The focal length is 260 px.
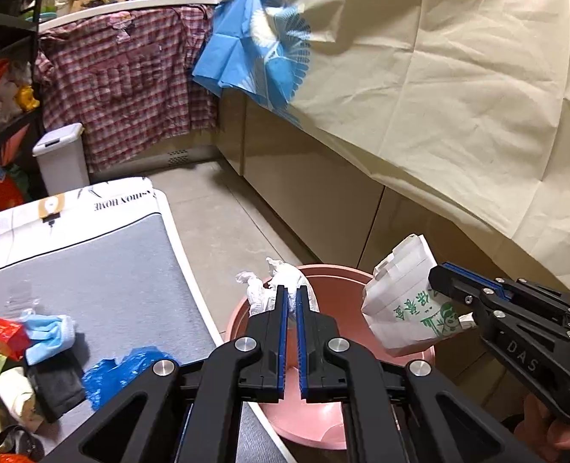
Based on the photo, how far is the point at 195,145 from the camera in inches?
46.00

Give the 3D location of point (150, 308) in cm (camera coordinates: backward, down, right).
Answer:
(-23.5, 7.9, -13.8)

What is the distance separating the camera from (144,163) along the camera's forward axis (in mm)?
1073

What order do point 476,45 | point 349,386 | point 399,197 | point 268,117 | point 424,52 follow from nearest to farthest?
point 349,386 < point 476,45 < point 424,52 < point 399,197 < point 268,117

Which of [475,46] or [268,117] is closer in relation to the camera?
[475,46]

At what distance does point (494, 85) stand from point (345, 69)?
0.226 meters

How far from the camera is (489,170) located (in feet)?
0.645

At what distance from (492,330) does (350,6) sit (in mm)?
419

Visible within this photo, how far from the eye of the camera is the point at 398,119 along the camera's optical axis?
0.282 metres

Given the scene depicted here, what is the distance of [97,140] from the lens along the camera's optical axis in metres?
0.846

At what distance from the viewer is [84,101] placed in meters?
0.728

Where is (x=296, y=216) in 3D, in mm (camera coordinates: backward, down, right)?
(-691, -39, 29)

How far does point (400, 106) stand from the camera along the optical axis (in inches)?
10.91

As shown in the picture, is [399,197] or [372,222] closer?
[399,197]

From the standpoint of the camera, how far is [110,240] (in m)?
0.307

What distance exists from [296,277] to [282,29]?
0.522 metres

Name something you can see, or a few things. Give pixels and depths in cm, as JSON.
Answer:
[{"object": "bench", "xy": [92, 274], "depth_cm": 25.9}, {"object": "crumpled white tissue", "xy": [292, 275], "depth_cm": 13.9}, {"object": "flat paper bag", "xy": [408, 313], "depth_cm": 17.6}]

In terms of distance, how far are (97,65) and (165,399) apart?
1173 mm
